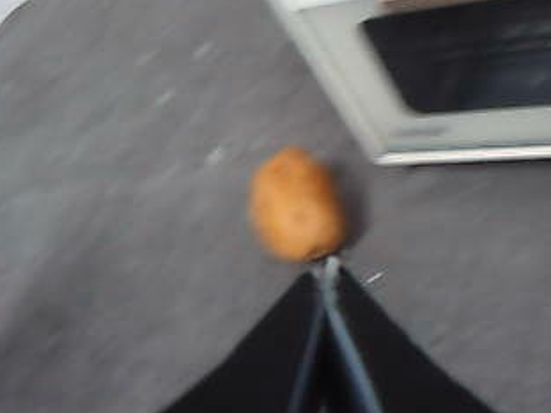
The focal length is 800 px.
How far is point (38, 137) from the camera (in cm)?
86.1
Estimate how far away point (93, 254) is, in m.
0.686
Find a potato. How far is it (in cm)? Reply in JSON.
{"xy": [294, 208], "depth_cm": 54.9}
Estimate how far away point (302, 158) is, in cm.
57.8
